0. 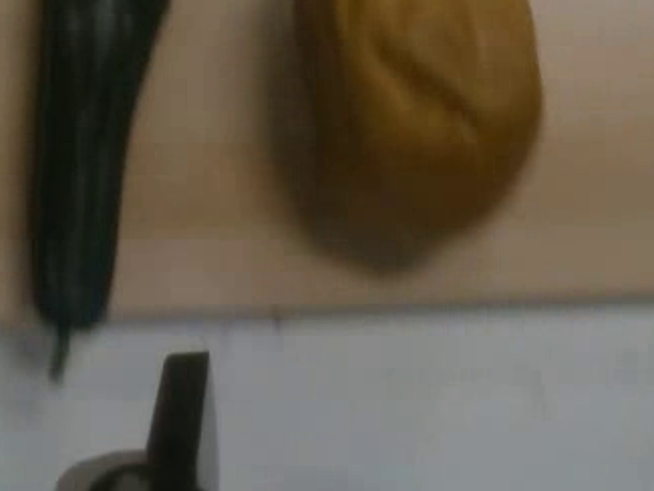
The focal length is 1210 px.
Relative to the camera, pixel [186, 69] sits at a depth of 326 millimetres.
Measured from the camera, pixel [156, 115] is 324 millimetres away.
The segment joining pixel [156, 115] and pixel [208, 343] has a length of 63 millimetres.
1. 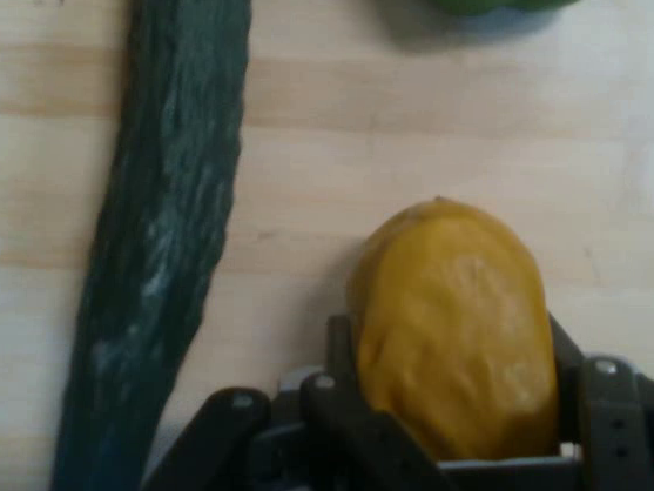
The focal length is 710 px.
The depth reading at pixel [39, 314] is 220 millimetres.
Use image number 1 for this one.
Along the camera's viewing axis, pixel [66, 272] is 222 millimetres out.
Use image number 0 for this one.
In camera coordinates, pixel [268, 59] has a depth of 328 millimetres.
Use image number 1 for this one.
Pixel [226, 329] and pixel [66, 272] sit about 54 millimetres from each other.
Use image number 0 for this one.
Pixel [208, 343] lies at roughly 323 millimetres from the camera.
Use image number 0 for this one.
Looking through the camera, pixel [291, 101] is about 328 millimetres away.
